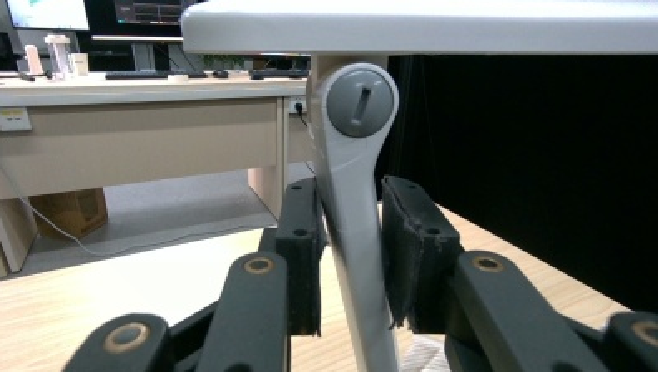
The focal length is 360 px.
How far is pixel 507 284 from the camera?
0.213 feet

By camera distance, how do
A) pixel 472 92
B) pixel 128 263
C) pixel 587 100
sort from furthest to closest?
pixel 472 92
pixel 587 100
pixel 128 263

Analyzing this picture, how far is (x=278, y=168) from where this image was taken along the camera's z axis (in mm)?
1857

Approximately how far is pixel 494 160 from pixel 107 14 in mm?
1778

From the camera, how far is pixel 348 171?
3.18 inches

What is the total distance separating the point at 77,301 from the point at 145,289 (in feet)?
0.245

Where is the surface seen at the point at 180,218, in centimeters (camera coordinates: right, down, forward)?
(-81.3, 17.7, 195.1)

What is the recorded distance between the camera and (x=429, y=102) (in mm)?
1520

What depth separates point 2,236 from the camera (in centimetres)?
138.3

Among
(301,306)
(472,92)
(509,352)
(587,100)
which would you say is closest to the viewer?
(509,352)

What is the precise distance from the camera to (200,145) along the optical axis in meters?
1.633

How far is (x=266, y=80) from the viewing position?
1.719m

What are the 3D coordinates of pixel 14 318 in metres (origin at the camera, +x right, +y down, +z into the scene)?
(-0.352, 0.148, 0.394)

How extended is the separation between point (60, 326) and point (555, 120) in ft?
4.225

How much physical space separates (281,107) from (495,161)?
0.965 meters

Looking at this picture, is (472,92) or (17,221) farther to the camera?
(17,221)

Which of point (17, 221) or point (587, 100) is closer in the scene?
point (587, 100)

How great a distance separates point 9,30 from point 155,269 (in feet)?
14.538

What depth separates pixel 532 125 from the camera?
1184 millimetres

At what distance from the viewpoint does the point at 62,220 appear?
1653mm

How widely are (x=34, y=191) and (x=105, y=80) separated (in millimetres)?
535

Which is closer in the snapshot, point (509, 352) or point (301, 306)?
point (509, 352)

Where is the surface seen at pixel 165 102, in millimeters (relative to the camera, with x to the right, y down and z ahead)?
(-688, -353, 1494)
